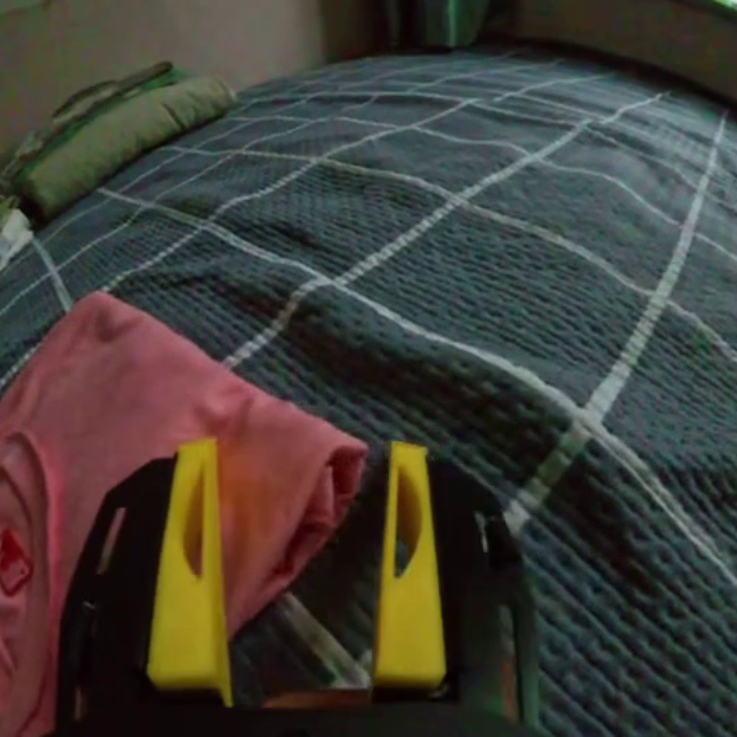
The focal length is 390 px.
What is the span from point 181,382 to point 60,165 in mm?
793

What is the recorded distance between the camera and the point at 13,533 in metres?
0.146

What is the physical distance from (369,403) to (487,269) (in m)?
0.149

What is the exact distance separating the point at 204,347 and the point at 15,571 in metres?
0.191

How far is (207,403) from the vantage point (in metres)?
0.177

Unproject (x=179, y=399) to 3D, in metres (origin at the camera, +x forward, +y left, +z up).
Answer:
(0.180, 0.094, -0.013)

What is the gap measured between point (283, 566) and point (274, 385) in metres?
0.114

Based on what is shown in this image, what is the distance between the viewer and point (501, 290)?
0.272m

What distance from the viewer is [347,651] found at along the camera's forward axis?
13.3 centimetres

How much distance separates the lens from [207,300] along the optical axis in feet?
0.983

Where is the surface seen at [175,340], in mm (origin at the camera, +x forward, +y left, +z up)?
(214, 113, 20)

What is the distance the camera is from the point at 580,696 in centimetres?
11.3

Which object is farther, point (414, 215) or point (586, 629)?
point (414, 215)

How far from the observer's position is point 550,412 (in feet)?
0.614

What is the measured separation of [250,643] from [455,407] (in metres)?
0.154

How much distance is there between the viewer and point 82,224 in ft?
1.713

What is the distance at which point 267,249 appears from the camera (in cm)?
33.3

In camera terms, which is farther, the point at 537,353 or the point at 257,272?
the point at 257,272

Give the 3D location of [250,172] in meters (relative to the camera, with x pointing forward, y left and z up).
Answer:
(0.473, 0.145, 0.262)

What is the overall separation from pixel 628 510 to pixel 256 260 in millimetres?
317

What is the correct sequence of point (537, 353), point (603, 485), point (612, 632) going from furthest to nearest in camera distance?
1. point (537, 353)
2. point (603, 485)
3. point (612, 632)

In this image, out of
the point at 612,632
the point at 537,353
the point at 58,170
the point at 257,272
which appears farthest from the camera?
the point at 58,170

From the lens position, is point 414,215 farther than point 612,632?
Yes
